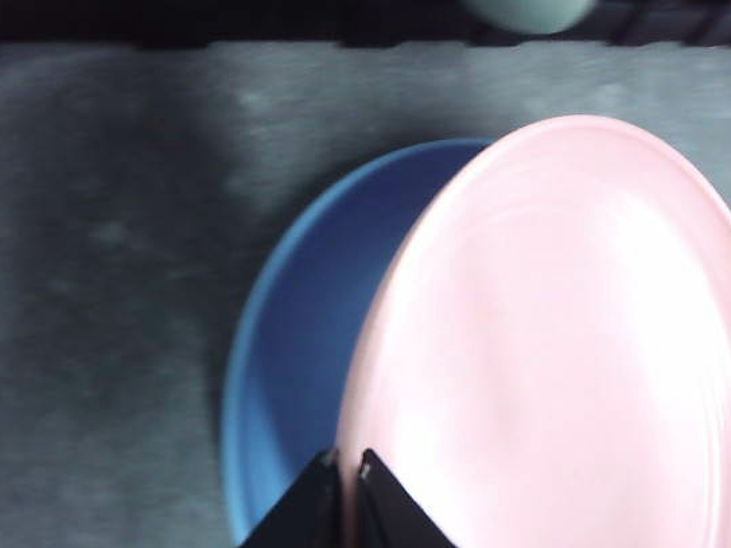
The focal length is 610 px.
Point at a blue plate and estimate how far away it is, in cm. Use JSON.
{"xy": [314, 290], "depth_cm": 20.1}
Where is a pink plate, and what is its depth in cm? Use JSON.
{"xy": [559, 373], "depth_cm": 19.6}
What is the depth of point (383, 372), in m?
0.150
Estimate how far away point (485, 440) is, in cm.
17.3
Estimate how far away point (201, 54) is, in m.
0.207
